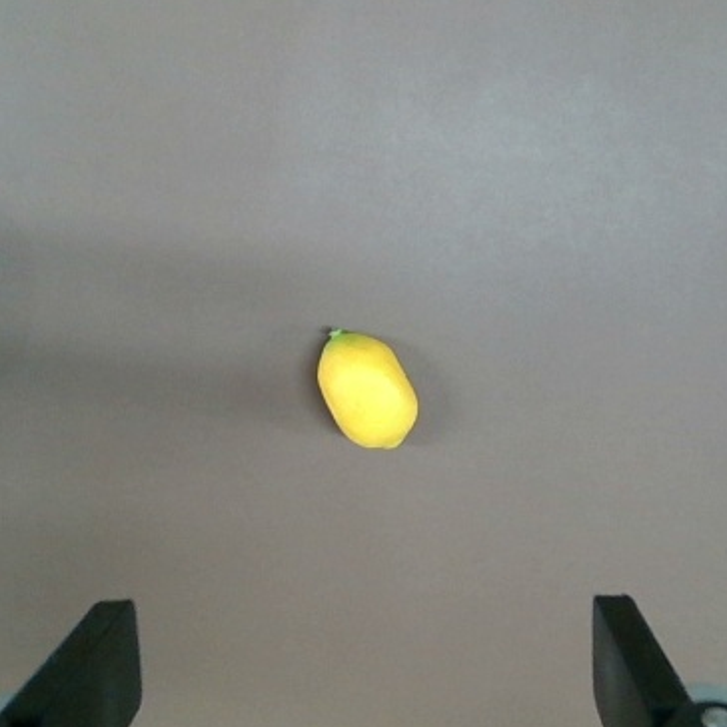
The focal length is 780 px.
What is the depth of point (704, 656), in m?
0.636
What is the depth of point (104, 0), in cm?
52.8
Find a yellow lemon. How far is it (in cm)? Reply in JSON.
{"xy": [370, 398], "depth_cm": 52.5}
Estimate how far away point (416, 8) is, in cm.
54.2
